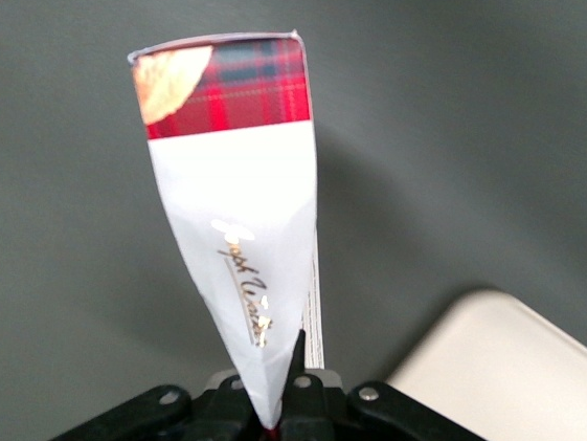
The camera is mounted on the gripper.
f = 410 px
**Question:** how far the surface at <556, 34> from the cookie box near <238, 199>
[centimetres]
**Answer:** 26.9 centimeters

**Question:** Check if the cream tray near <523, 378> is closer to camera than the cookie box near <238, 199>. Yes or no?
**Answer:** No

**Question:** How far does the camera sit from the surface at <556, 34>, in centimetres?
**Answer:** 25.6 centimeters

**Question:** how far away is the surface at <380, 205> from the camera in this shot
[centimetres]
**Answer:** 29.2 centimeters

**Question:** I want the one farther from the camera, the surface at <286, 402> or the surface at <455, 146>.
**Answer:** The surface at <455, 146>

